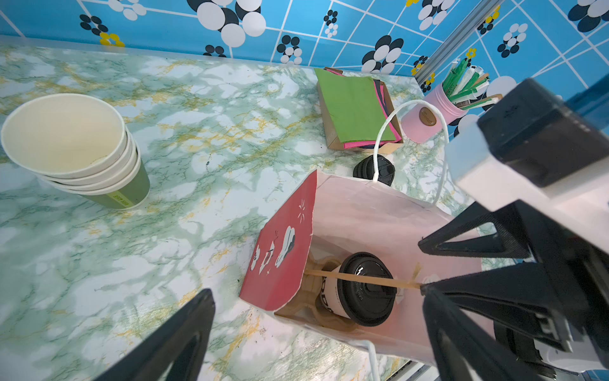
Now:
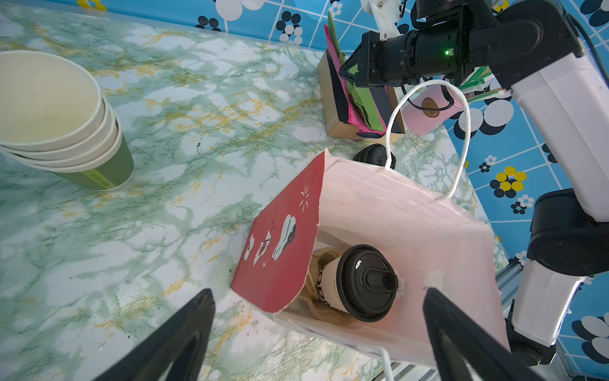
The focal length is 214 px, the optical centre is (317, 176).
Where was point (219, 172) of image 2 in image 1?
[227, 188]
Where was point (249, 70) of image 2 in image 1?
[252, 91]
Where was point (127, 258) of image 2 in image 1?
[144, 271]
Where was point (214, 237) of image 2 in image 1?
[223, 249]
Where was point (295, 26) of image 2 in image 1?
[294, 47]
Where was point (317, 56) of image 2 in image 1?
[316, 73]
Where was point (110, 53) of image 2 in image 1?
[128, 85]
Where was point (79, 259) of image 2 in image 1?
[103, 273]
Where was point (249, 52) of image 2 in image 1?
[252, 75]
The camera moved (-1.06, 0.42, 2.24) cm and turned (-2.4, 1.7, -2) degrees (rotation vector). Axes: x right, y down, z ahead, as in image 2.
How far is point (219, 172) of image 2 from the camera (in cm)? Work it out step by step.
Same point in image 1: (227, 188)
Lens distortion: small
With the camera's turn undone = (227, 188) rotated by (2.4, -1.7, 2) degrees = (219, 176)
Shift in y = 176 − 172 = 4 px, too small to triangulate
Depth by eye ≈ 38.0 cm
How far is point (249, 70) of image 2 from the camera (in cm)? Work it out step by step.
Same point in image 1: (252, 91)
Lens distortion: small, but non-square pixels can throw off triangulation
Depth by eye ≈ 48.2 cm
